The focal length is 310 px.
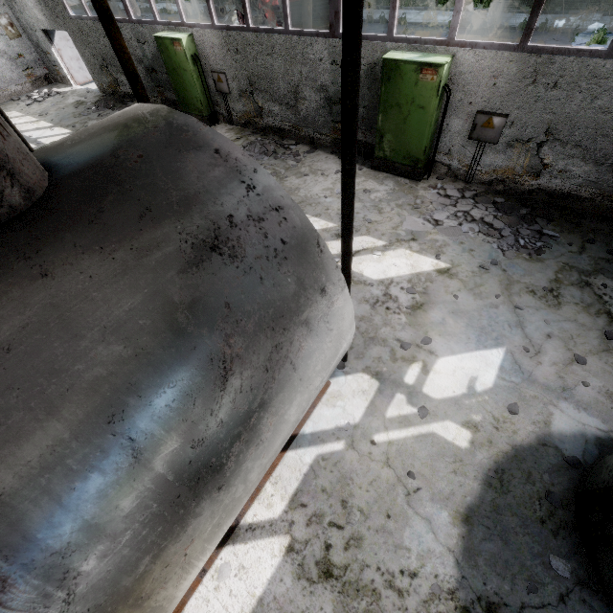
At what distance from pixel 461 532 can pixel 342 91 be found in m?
4.67

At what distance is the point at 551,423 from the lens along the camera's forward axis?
13.9ft

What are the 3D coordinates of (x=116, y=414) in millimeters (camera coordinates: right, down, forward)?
(-992, 562, 1600)

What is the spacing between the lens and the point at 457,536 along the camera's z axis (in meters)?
3.60

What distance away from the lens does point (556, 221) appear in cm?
661

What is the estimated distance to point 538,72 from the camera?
18.6 ft

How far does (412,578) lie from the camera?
3418mm

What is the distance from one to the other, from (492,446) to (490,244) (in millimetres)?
4100

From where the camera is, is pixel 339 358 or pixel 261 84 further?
pixel 261 84

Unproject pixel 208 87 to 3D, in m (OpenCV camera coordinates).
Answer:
(-3.27, -7.29, 10.21)

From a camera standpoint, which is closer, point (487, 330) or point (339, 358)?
point (339, 358)

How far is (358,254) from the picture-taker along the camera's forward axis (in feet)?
21.4

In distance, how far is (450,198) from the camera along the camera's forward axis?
7.38 m

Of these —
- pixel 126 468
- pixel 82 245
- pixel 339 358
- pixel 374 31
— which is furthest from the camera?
pixel 374 31

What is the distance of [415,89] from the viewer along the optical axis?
6.57m

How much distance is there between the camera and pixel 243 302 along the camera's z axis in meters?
2.05

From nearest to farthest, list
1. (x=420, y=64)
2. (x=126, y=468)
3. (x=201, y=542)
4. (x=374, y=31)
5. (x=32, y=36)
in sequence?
(x=126, y=468) → (x=201, y=542) → (x=420, y=64) → (x=32, y=36) → (x=374, y=31)

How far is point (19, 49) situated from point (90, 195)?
21.1 meters

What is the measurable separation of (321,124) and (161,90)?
7348mm

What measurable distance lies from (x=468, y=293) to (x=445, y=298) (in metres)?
0.44

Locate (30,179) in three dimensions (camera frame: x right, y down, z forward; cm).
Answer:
(-159, -73, 176)

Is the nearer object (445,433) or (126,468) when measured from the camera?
(126,468)

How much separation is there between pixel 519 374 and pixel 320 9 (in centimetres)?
1577
